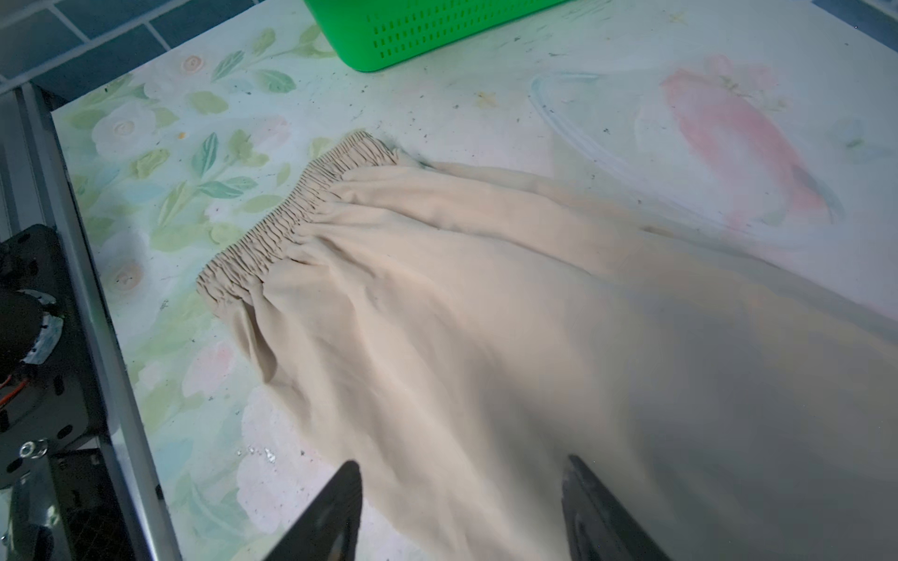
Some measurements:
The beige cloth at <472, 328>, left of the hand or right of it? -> right
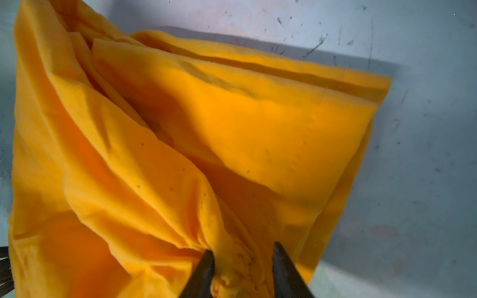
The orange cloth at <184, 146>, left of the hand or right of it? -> left
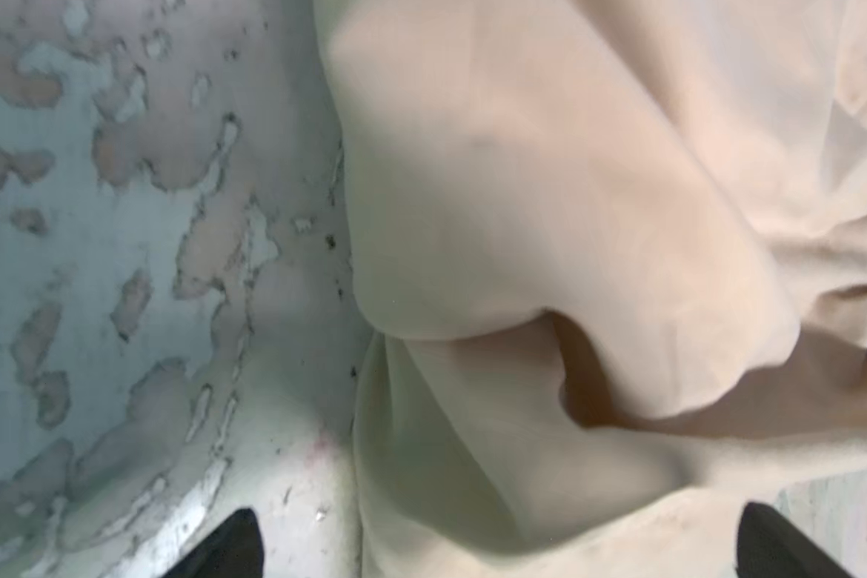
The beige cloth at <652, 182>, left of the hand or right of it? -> right
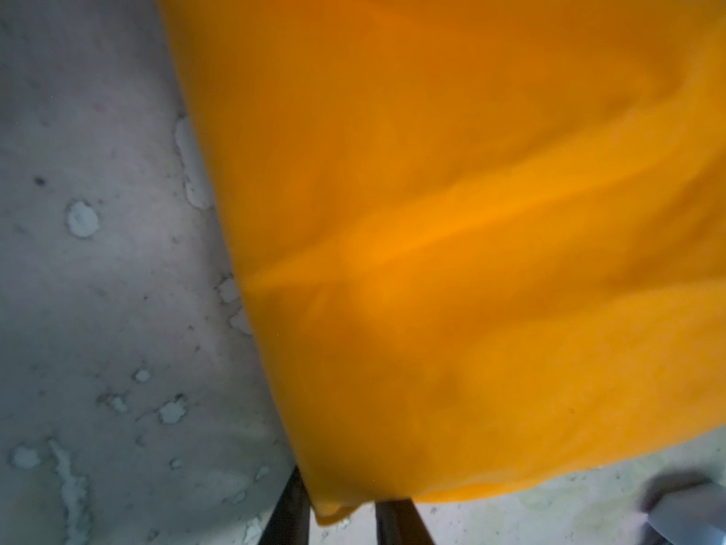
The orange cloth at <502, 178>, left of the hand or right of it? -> right
